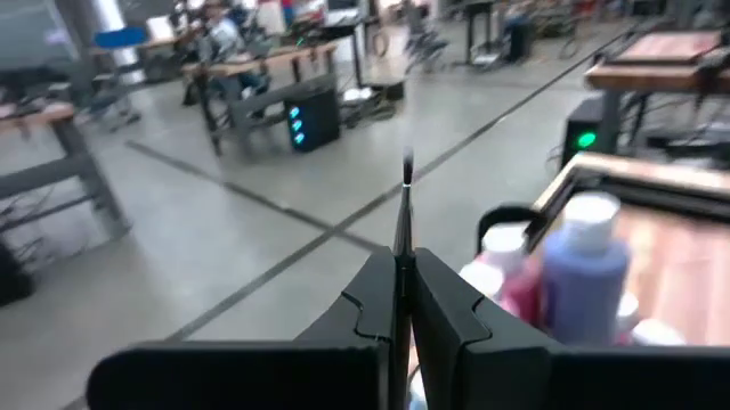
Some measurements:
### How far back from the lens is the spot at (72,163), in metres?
2.226 metres

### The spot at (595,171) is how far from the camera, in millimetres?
638 millimetres

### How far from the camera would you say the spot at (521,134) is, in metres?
3.193 metres

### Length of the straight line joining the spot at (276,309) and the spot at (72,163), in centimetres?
166.7 centimetres

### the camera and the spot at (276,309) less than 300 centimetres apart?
yes

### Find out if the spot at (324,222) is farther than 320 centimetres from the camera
no

